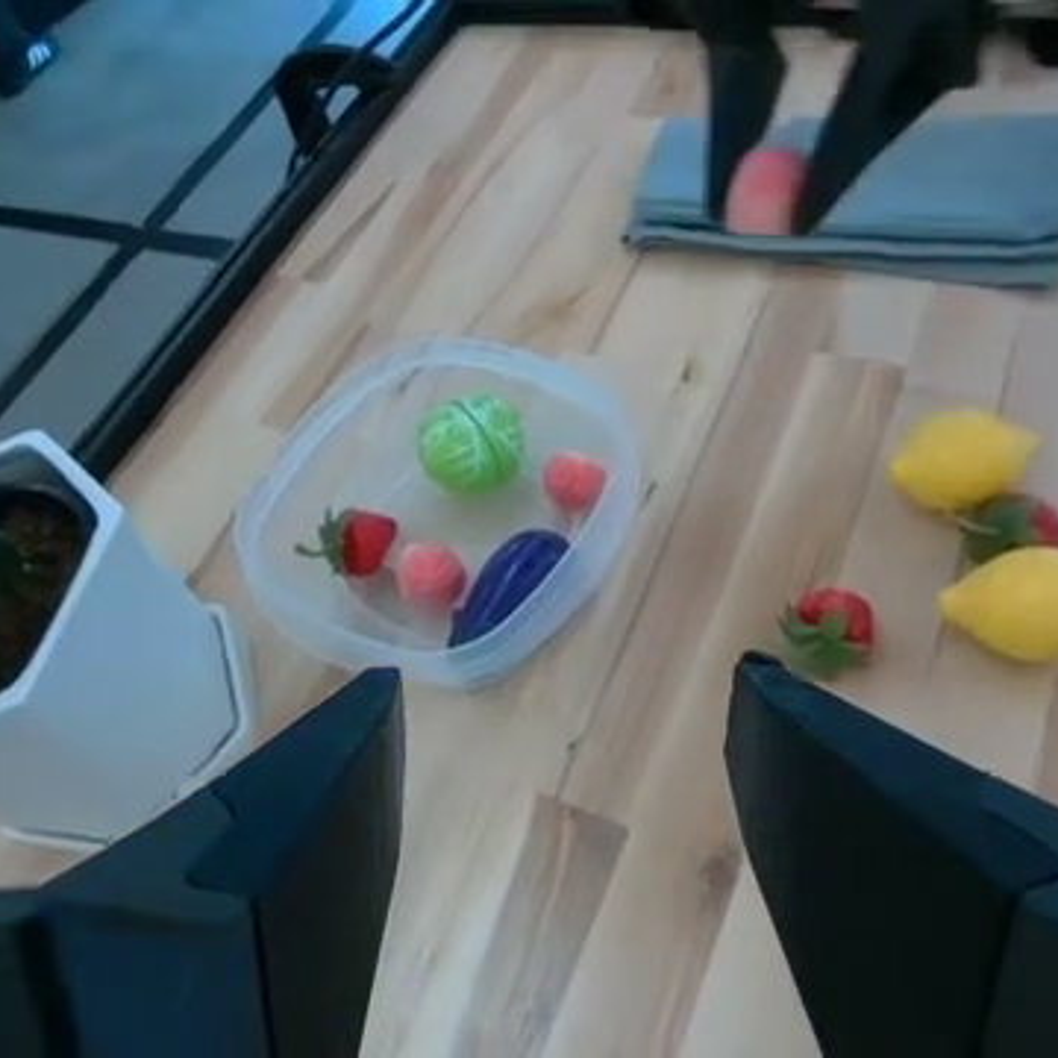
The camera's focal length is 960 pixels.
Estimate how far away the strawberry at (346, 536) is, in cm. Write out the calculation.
Physical size ≈ 3.5 cm
Opposite edges: (320, 523), (386, 556)
Size in the image = √((386 − 320)² + (556 − 523)²) = 74 px
Depth = focal length × physical size / size in the image = 960 × 3.5 / 74 = 45.4 cm
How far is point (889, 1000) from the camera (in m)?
0.072
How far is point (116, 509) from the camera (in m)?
0.344
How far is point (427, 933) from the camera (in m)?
0.370
